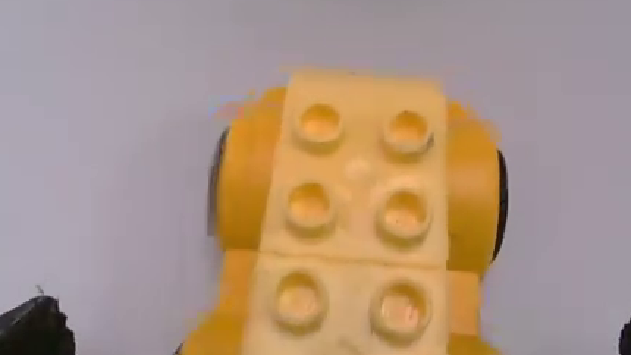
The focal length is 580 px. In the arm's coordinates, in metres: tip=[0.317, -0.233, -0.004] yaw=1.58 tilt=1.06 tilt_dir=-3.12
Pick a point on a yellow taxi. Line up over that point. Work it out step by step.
Yellow taxi: pixel (355, 209)
Where the gripper would land: (341, 332)
Offset right in the image ≈ 0.003 m
Offset up in the image ≈ 0.019 m
Image right, in the arm's axes = (cos(yaw), sin(yaw)) = (cos(1.58), sin(1.58)) = (-0.009, 1.000)
Image up, in the arm's axes = (-sin(yaw), cos(yaw)) = (-1.000, -0.009)
Move = offset right × image right + offset up × image up = 0.003 × (-0.009, 1.000) + 0.019 × (-1.000, -0.009) = (-0.019, 0.003) m
Target = tip + move = (0.317, -0.233) + (-0.019, 0.003) = (0.298, -0.230) m
Length of the move = √((-0.019)² + 0.003²) = 0.019 m
Lined up to begin with (within 0.02 m)? 0.019 < 0.02, so yes
